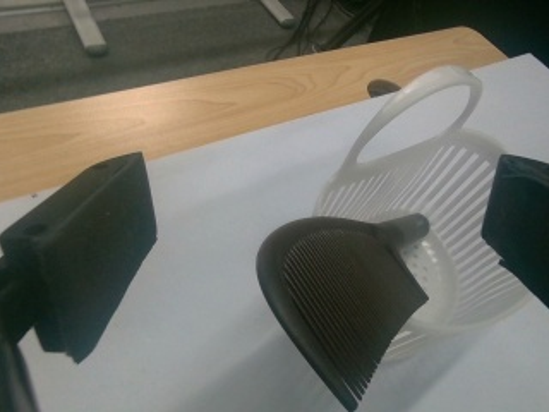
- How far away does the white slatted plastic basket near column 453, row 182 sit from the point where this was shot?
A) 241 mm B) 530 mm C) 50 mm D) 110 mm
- A
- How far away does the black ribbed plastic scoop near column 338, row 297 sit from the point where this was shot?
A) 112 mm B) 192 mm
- A
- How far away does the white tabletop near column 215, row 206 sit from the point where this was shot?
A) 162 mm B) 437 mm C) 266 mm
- C
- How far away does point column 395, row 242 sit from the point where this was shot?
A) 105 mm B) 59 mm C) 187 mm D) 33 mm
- C
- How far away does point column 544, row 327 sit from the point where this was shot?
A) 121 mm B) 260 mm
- B
